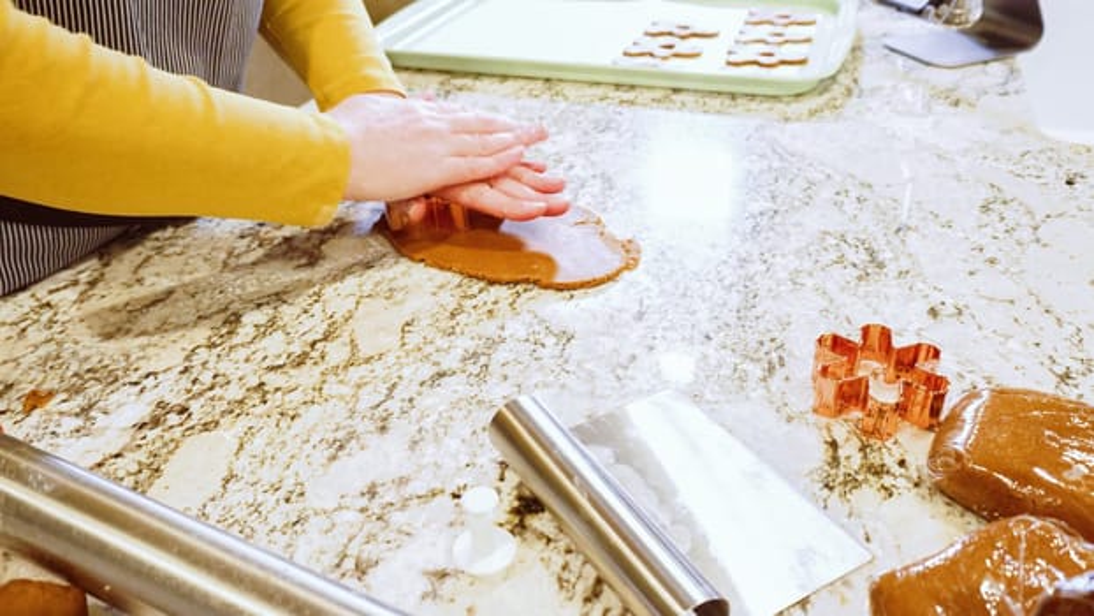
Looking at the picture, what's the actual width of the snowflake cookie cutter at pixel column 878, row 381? 3.3 inches
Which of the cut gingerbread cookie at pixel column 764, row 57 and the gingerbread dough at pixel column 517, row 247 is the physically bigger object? The gingerbread dough
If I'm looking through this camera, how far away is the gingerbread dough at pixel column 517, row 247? 38.0 inches
